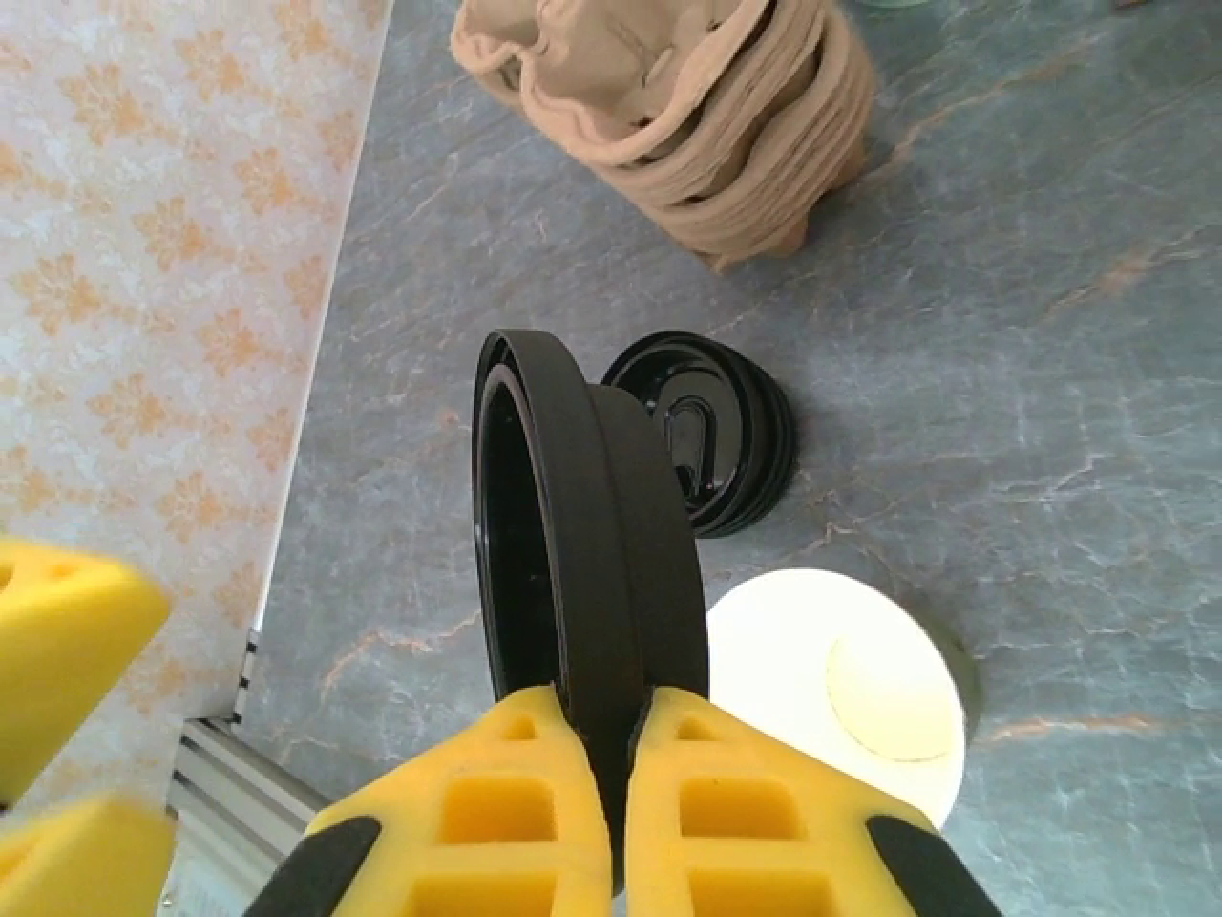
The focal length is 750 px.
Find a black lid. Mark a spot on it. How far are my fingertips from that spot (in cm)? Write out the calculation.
Where the fingertips would meet: pixel (621, 733), depth ≈ 9.3 cm
Black lid: pixel (722, 419), depth ≈ 32.2 cm
Forward = object depth − fingertip depth = 32.2 − 9.3 = 22.9 cm
Right of the fingertips ≈ 4.4 cm
Down from the fingertips ≈ -4.9 cm
Distance = √(forward² + right² + down²) = √(22.9² + 4.4² + (-4.9)²) = 23.8 cm
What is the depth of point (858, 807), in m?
0.064
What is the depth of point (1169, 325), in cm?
27.7
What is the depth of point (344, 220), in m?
0.614
